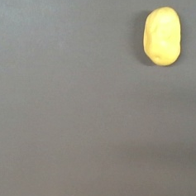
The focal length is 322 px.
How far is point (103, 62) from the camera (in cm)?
58.0
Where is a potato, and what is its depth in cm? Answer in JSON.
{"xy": [163, 36], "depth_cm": 51.5}
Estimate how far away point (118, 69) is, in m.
0.582
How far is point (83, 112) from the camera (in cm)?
60.7
